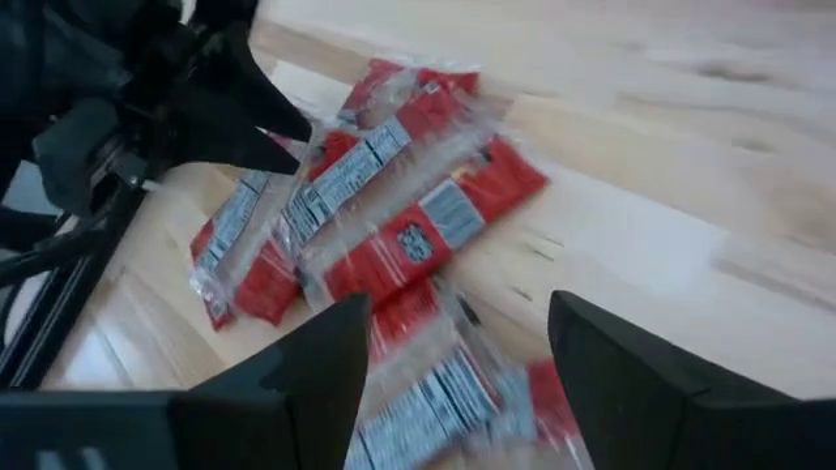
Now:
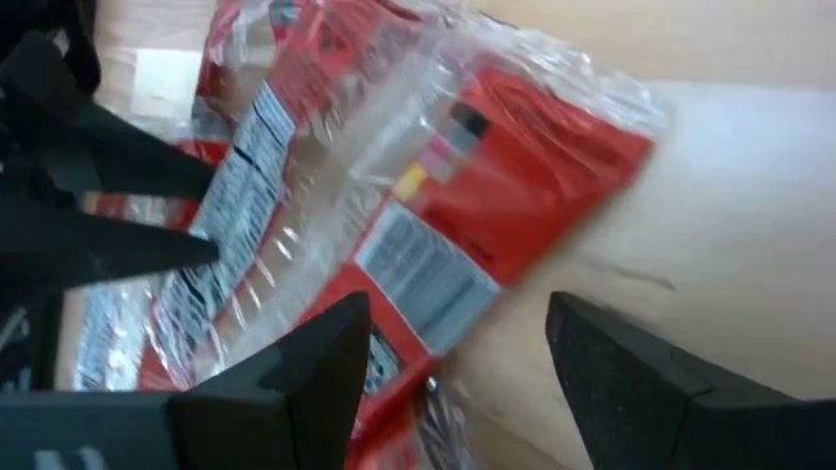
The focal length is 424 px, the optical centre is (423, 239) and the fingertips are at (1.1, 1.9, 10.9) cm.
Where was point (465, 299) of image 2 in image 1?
[469, 224]
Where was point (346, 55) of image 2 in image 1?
[440, 117]
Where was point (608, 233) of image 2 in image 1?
[531, 215]
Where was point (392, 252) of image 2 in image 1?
[440, 200]
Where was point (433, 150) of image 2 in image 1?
[471, 163]
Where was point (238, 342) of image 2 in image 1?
[336, 239]
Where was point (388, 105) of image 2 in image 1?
[456, 141]
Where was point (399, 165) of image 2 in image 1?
[455, 166]
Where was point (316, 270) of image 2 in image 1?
[396, 205]
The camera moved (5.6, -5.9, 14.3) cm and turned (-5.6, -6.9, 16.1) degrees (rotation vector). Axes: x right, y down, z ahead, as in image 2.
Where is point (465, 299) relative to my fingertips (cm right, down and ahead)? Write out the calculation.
Same point in image 1: (469, 224)
Lens distortion: small
Without the rotation = (469, 224) rotated by (5.6, 6.9, -16.1) degrees = (510, 162)
Parallax in y = 162 - 299 = -137 px
Pixels from centre = 162 - 239 = -77 px
Depth = (focal length × move down - pixels from centre × move ahead) / parallax = (424 × (-5.9) - (-77) × 14.3) / (-137) = (-2501.6 - (-1101.1)) / (-137) = -1400.5 / (-137) = 10.2 cm
Right of the camera = (x - centre x) × depth / focal length = (465 - 423) × 10.2 / 424 = 1.0 cm
Down from the camera = (y - centre y) × depth / focal length = (299 - 239) × 10.2 / 424 = 1.4 cm
From the fingertips = (right, down, depth) - fingertips = (1.0, 1.4, 10.2) - (1.1, 1.9, 10.9) = (-0.1, -0.5, -0.7) cm
Between the fingers? yes
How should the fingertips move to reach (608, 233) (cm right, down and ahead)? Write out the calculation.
Same point in image 1: (531, 215)
Lens distortion: small
Without the rotation = (531, 215) rotated by (5.6, 6.9, -16.1) degrees = (571, 134)
Parallax in y = 134 - 233 = -99 px
Pixels from centre = 134 - 239 = -105 px
Depth = (focal length × move down - pixels from centre × move ahead) / parallax = (424 × (-5.9) - (-105) × 14.3) / (-99) = (-2501.6 - (-1501.5)) / (-99) = -1000.1 / (-99) = 10.1 cm
Right of the camera = (x - centre x) × depth / focal length = (608 - 423) × 10.1 / 424 = 4.4 cm
Down from the camera = (y - centre y) × depth / focal length = (233 - 239) × 10.1 / 424 = -0.1 cm
From the fingertips = (right, down, depth) - fingertips = (4.4, -0.1, 10.1) - (1.1, 1.9, 10.9) = (3.3, -2.0, -0.8) cm
Between the fingers? no
